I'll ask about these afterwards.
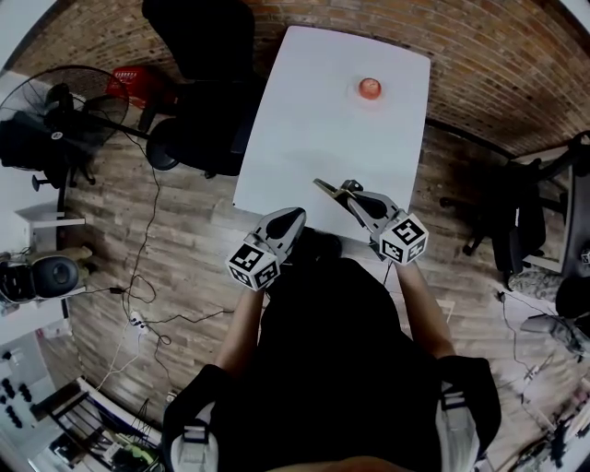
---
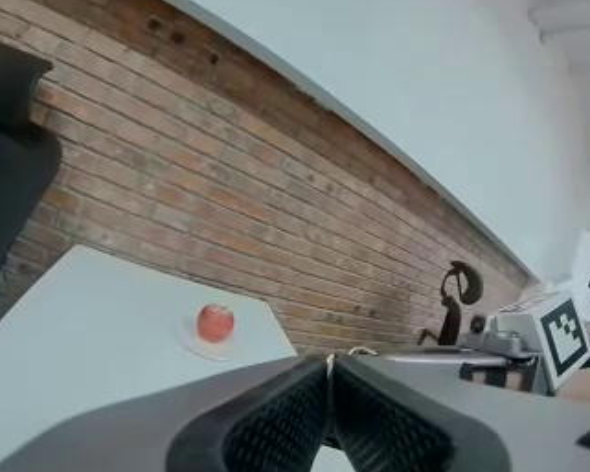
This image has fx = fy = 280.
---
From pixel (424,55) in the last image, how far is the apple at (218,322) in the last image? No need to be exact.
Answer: ~106 cm
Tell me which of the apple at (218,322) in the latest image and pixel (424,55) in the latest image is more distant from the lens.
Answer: I think pixel (424,55) in the latest image.
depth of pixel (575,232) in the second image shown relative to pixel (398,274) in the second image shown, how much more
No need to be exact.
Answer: It's 71 cm farther away.
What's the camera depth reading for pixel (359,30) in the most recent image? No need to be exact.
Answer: I'd estimate 70 cm.
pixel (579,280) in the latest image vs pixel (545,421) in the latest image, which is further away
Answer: Pixel (579,280) in the latest image is more distant.
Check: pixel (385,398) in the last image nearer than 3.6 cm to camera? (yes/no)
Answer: No
